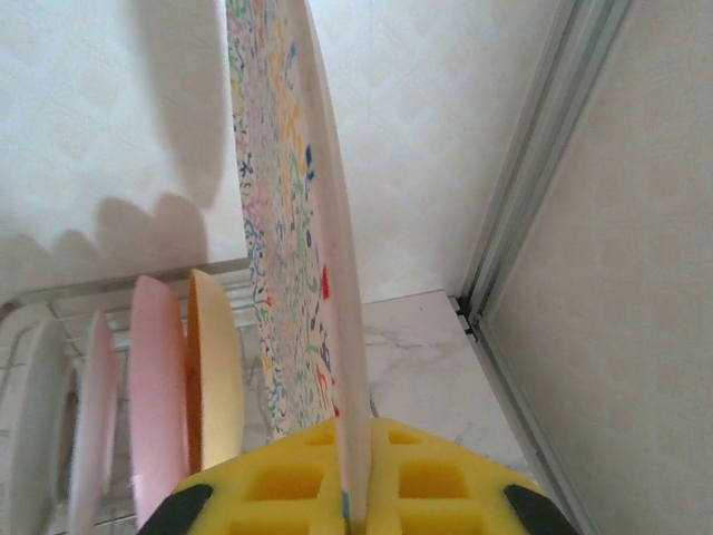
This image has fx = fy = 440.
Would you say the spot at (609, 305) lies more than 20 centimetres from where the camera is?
Yes.
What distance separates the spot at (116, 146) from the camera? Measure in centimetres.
32.0 centimetres.
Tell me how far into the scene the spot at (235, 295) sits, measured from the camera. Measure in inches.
18.6 inches.
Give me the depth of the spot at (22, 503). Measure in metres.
0.262 metres.
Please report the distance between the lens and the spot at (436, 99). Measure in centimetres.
36.2 centimetres.
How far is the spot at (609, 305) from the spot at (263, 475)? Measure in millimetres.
381 millimetres.
